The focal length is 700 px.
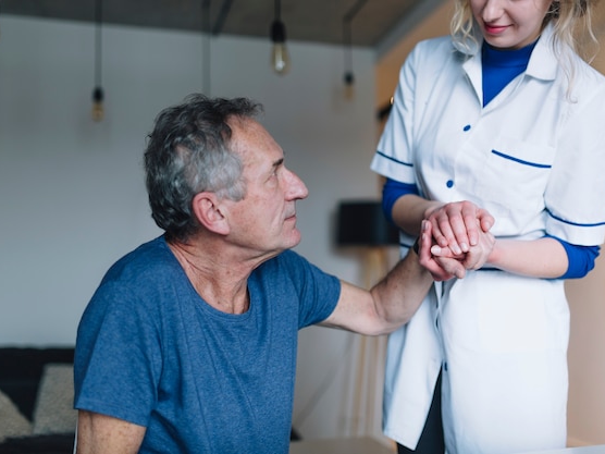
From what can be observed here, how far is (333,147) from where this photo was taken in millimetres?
5248

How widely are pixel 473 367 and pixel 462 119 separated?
19.3 inches

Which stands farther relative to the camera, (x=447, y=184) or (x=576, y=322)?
(x=576, y=322)

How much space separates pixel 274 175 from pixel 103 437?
22.5 inches

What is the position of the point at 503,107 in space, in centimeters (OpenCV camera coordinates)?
(40, -24, 138)

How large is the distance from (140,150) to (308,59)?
1443 millimetres

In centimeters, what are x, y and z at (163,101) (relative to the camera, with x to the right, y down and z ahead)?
(-97, -88, 491)

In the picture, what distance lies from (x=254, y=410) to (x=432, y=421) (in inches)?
15.5

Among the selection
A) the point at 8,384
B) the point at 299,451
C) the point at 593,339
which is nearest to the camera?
the point at 299,451

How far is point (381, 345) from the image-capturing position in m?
5.22

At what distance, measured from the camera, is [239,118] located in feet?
4.48

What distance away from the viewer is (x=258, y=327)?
1.36 m

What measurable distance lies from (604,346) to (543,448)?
315cm

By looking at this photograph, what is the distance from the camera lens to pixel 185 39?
501cm

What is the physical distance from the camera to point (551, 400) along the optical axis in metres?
1.32

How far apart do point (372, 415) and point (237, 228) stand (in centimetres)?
409

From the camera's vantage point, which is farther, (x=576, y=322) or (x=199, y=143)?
(x=576, y=322)

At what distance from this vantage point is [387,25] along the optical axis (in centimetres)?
500

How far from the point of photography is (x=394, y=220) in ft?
5.01

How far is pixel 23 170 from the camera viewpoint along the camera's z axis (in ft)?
15.1

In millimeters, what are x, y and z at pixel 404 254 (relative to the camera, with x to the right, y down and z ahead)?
(230, 62, 1581)

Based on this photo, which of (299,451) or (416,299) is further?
(299,451)

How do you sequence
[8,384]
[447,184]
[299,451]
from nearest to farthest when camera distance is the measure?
1. [447,184]
2. [299,451]
3. [8,384]
